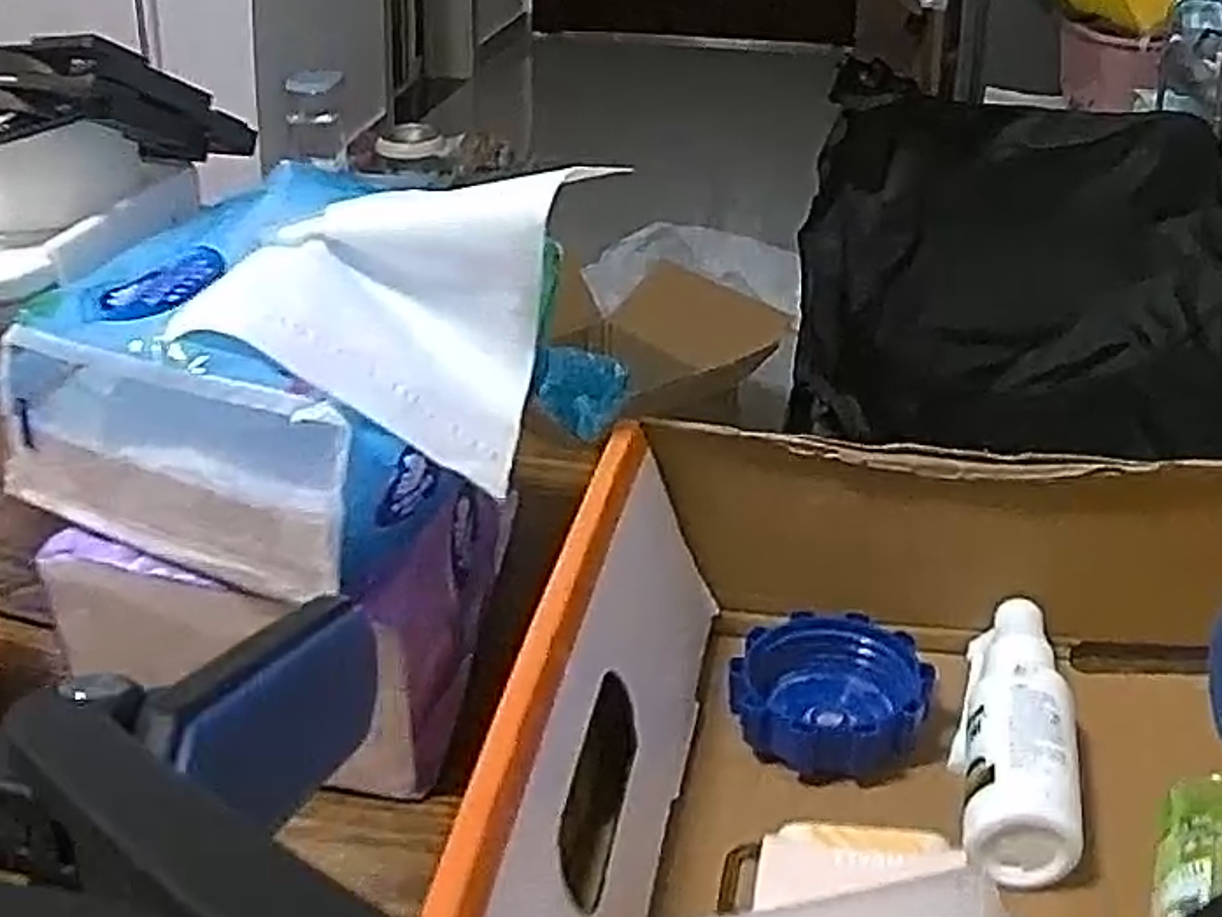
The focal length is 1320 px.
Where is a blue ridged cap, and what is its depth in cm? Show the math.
Location: (831, 686)
Edges: (728, 699), (933, 699)
Apparent size = 933 - 728 = 205 px
True size ≈ 5.4 cm
Depth = focal length * true size / apparent size = 1320 * 5.4 / 205 = 34.8 cm
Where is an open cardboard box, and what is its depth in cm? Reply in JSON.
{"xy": [1156, 519], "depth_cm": 36.6}
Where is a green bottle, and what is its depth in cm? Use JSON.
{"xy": [1208, 844], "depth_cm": 27.1}
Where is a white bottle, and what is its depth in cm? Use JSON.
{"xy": [1024, 765], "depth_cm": 30.0}
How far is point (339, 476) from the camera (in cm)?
27.0
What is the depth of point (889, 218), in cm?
141.3
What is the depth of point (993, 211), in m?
1.437
